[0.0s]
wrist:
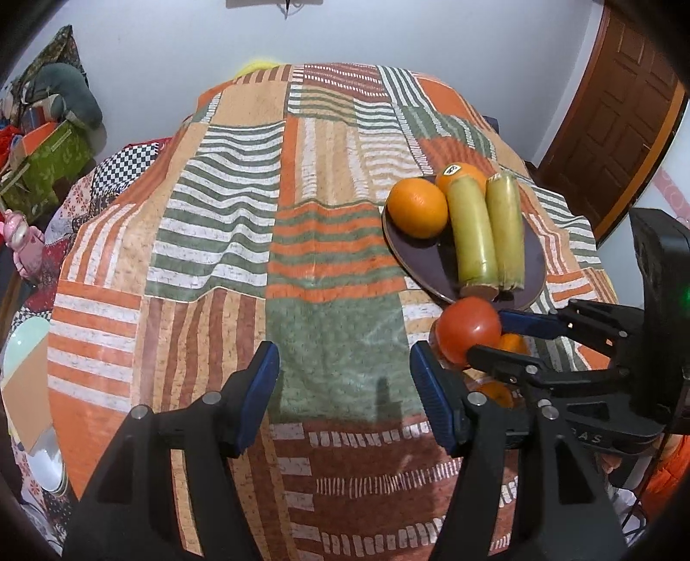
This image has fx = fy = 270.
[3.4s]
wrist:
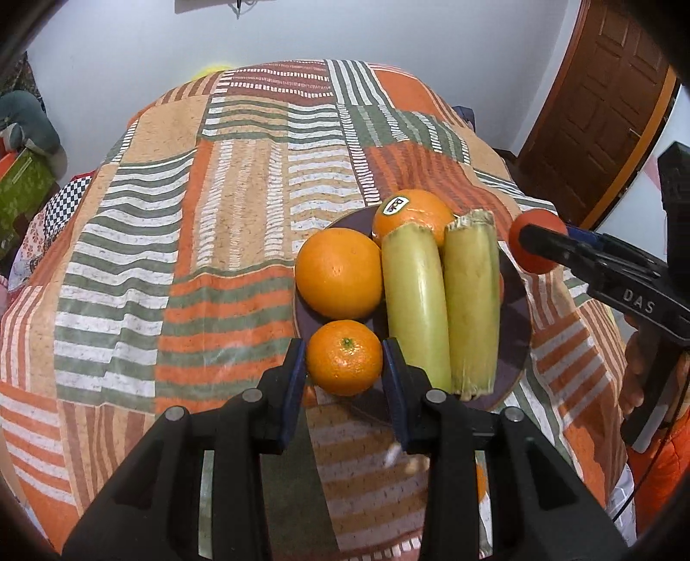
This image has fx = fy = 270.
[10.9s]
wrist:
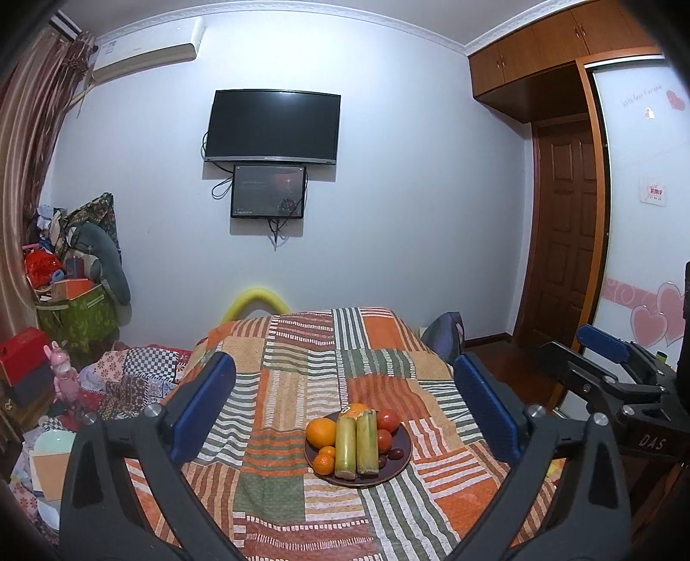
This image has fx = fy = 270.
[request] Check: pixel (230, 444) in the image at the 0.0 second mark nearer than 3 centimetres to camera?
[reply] no
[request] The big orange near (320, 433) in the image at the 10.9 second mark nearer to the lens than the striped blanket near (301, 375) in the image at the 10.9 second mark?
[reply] yes
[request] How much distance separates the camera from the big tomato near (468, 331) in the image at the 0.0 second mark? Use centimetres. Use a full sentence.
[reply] The depth of the big tomato near (468, 331) in the image at the 0.0 second mark is 16.2 centimetres.
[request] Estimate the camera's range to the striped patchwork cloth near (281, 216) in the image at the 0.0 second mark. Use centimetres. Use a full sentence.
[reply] The striped patchwork cloth near (281, 216) in the image at the 0.0 second mark appears at a camera distance of 26.2 centimetres.
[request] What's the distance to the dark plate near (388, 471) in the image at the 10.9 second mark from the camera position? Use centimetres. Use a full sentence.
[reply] Relative to the camera, the dark plate near (388, 471) in the image at the 10.9 second mark sits at a depth of 34.9 centimetres.
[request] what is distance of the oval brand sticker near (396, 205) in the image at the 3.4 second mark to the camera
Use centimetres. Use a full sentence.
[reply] The estimated depth of the oval brand sticker near (396, 205) in the image at the 3.4 second mark from the camera is 18.5 centimetres.
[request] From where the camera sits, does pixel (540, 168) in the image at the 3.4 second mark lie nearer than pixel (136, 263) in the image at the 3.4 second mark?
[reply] no
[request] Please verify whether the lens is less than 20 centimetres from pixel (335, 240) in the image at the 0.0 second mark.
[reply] no
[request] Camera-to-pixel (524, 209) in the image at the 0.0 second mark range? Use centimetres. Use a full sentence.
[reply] The camera is separated from pixel (524, 209) in the image at the 0.0 second mark by 31.4 centimetres.
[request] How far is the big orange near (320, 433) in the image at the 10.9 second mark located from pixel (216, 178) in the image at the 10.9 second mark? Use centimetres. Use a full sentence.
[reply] The real-world distance between the big orange near (320, 433) in the image at the 10.9 second mark and pixel (216, 178) in the image at the 10.9 second mark is approximately 136.7 centimetres.
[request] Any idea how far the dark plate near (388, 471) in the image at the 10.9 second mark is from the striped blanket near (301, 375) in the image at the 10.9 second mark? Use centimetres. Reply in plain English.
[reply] Straight-line distance, the dark plate near (388, 471) in the image at the 10.9 second mark to the striped blanket near (301, 375) in the image at the 10.9 second mark: 34.1 centimetres.
